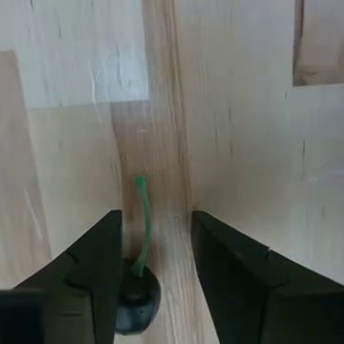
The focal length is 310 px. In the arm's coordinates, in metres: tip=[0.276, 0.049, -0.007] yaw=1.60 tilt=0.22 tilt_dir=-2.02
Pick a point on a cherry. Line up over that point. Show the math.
Cherry: pixel (135, 298)
Where the gripper would land: (166, 219)
Error right in the image ~ -0.010 m
Error up in the image ~ -0.027 m
Image right, in the arm's axes = (cos(yaw), sin(yaw)) = (cos(1.60), sin(1.60)) = (-0.029, 1.000)
Image up, in the arm's axes = (-sin(yaw), cos(yaw)) = (-1.000, -0.029)
Move = error right * image right + error up * image up = -0.010 * (-0.029, 1.000) + (-0.027) * (-1.000, -0.029) = (0.027, -0.009) m
Goal = tip + move = (0.276, 0.049) + (0.027, -0.009) = (0.303, 0.040) m
Length of the move = sqrt(0.027**2 + (-0.009)**2) = 0.028 m
Lined up already (within 0.02 m)? 0.028 >= 0.02, so no
